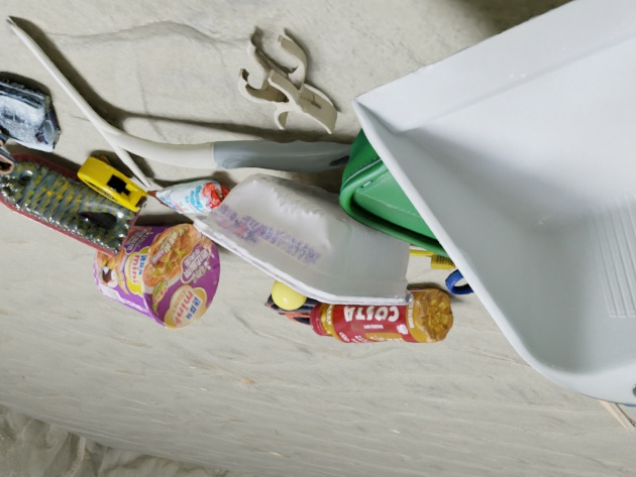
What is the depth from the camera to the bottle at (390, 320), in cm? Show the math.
Edge pixels: (308, 317), (453, 315)
Physical size across the view ≈ 15.8 cm
Size in the image = sqrt((453 - 308)^2 + (317 - 315)^2) = 145 px
Focal length ≈ 930 px
Depth = focal length * physical size / size in the image = 930 * 15.8 / 145 = 101.3 cm
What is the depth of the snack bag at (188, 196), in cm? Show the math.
Edge pixels: (159, 201), (230, 188)
Physical size across the view ≈ 6.7 cm
Size in the image = sqrt((230 - 159)^2 + (201 - 188)^2) = 72 px
Depth = focal length * physical size / size in the image = 930 * 6.7 / 72 = 86.5 cm
